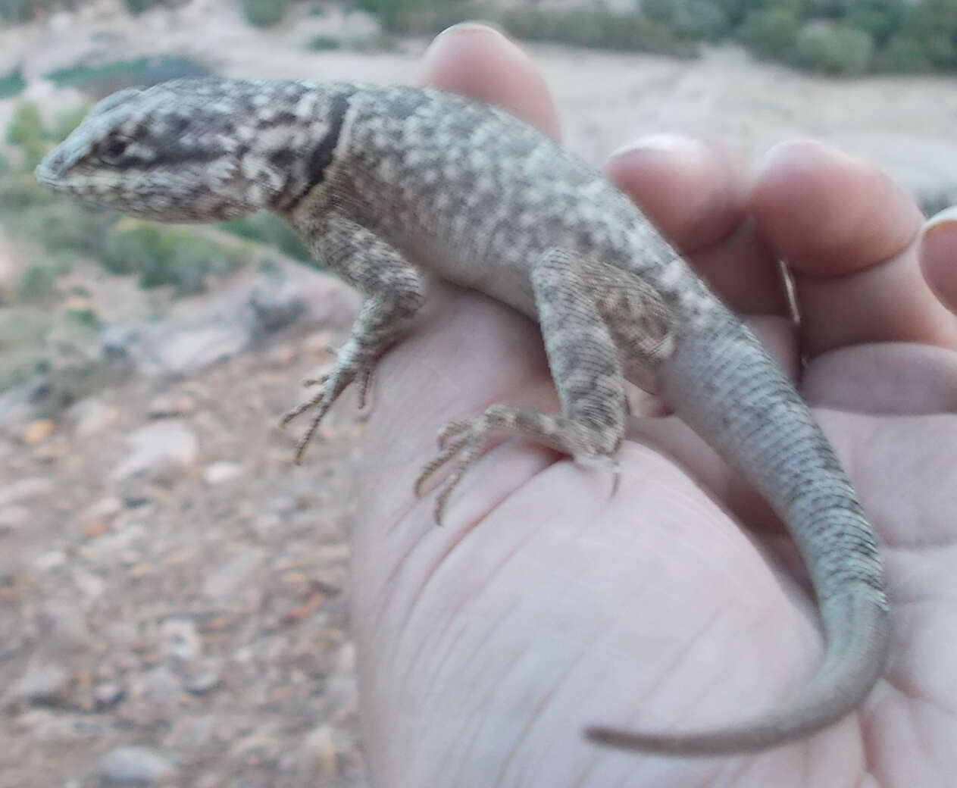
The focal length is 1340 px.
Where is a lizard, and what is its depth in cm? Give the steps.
Pixel: (530, 261)
Opposite edges: (167, 82), (885, 599)
Size in pixels = sqrt((885 - 167)^2 + (599 - 82)^2) = 885 px
Real size ≈ 8.8 cm
Distance = focal length * real size / size in pixels = 1340 * 8.8 / 885 = 13.3 cm
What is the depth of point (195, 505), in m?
0.19
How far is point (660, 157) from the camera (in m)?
0.14
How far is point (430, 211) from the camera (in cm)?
13.7
